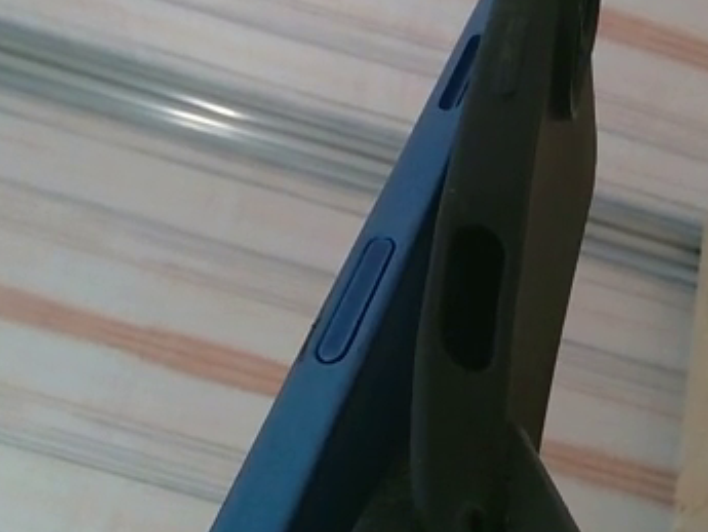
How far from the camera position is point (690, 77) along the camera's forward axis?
0.631m

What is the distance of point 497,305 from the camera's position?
0.273 feet

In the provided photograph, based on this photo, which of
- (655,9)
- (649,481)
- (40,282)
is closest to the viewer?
(655,9)

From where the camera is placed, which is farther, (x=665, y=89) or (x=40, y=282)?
(x=40, y=282)

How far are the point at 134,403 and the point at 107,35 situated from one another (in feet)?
1.221

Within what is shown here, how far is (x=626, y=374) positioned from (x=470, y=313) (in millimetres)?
800

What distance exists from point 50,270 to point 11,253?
0.043 meters

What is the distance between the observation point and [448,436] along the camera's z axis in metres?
0.078

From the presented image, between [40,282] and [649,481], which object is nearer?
[649,481]

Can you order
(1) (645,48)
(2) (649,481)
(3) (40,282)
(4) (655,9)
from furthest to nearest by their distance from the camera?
(3) (40,282) > (2) (649,481) > (1) (645,48) > (4) (655,9)

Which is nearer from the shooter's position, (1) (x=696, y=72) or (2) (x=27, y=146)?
(1) (x=696, y=72)

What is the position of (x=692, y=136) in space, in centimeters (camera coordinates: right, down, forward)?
(31.0, -11.8, 70.3)

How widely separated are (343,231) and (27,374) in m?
0.329

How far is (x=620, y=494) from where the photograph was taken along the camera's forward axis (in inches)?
31.02

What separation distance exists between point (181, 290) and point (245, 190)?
125 millimetres

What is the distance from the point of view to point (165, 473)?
78.7 centimetres

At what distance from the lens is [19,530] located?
76.8cm

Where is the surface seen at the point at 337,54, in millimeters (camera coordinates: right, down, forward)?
(-15, -201, 761)

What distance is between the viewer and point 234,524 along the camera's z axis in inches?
3.64

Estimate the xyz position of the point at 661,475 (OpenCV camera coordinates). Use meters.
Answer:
(0.307, 0.209, 0.794)

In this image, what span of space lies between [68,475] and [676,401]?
23.27 inches

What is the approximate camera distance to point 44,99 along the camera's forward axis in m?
0.912

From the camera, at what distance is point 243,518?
9.2 cm
